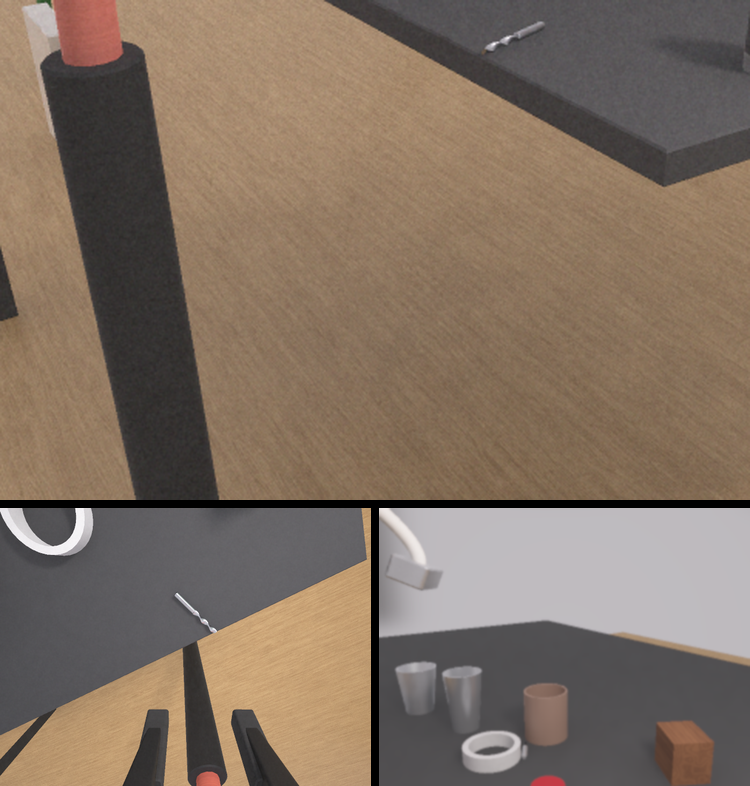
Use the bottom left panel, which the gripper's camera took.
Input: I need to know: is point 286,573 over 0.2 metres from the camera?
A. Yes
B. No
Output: A.
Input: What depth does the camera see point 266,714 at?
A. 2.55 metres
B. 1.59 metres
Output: B.
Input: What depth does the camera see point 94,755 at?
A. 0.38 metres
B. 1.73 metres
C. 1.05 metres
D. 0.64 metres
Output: B.
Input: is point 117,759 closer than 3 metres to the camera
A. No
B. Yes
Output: B.
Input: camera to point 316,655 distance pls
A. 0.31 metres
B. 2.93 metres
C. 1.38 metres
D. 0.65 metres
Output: C.
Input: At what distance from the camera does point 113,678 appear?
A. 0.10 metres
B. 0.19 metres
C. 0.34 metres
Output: C.
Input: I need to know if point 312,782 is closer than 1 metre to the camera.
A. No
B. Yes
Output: A.
